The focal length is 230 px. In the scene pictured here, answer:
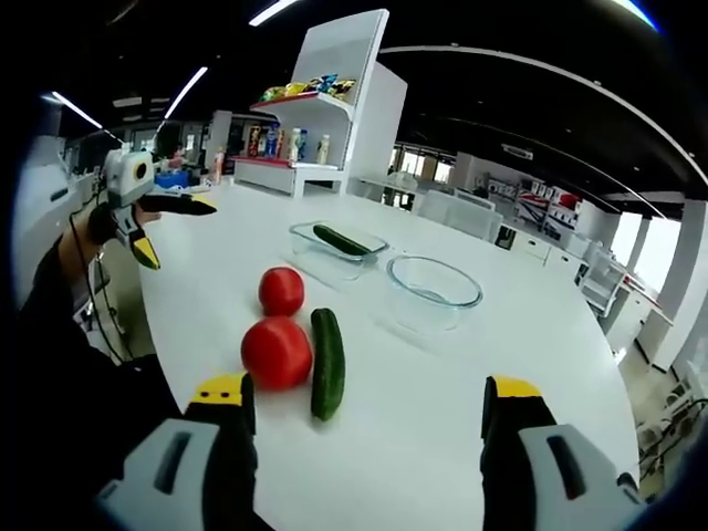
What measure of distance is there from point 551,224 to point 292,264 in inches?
318.95

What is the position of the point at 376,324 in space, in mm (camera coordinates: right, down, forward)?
(14, 88, 343)

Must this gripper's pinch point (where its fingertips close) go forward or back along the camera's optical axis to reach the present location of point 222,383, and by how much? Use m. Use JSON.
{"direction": "back", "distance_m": 0.049}

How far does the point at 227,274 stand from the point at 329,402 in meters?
0.311

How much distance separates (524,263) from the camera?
0.841m

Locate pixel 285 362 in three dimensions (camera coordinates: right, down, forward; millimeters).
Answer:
(-74, 87, 189)

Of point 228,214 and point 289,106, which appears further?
point 289,106

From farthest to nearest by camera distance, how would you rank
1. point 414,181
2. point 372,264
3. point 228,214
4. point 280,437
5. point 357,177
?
point 357,177 > point 414,181 > point 228,214 > point 372,264 > point 280,437

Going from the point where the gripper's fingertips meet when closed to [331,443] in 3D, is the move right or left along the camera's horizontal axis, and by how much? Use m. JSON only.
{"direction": "left", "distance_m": 0.045}

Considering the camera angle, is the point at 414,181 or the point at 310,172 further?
the point at 414,181

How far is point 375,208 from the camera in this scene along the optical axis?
1.163 meters

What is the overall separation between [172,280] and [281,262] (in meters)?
0.233

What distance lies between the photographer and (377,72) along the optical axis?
2.383m

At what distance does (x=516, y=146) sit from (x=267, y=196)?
6492 mm

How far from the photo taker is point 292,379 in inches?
7.62

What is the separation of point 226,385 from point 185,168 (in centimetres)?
152.5

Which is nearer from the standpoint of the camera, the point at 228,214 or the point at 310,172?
the point at 228,214

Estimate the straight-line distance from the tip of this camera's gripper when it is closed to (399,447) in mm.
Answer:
127

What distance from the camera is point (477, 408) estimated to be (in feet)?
0.721

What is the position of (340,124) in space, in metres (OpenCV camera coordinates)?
(-0.159, -0.820, 1.167)

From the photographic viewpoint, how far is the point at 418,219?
1125mm

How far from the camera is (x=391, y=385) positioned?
9.59 inches

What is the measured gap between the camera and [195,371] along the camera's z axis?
188 mm

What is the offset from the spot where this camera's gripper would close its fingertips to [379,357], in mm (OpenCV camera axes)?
(4, 63, 155)

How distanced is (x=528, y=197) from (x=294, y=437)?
26.086 feet

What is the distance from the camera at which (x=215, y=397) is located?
6.6cm

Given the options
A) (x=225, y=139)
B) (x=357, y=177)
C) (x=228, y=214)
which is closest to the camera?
(x=228, y=214)
